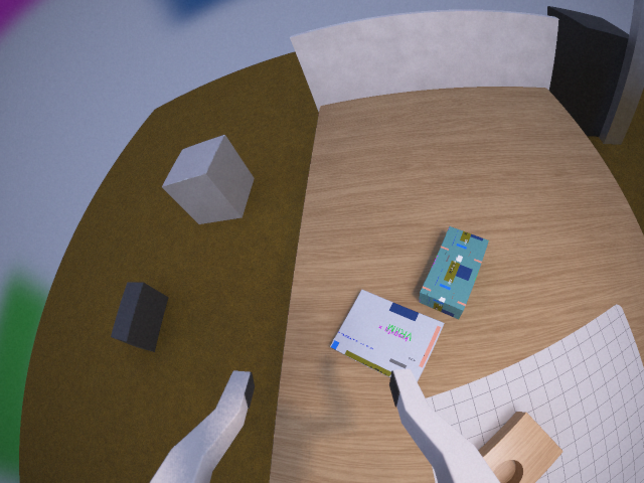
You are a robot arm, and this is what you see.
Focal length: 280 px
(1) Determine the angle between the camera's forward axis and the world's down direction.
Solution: 36°
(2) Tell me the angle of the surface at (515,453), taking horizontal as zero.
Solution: 0°
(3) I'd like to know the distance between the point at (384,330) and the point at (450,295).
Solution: 4.0 inches
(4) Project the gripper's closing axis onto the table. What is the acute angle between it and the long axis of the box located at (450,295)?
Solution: 56°
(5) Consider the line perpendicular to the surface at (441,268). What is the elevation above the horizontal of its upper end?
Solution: 90°
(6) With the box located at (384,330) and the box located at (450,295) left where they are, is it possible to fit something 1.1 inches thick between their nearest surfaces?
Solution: no
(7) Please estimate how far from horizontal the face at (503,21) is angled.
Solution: 90°
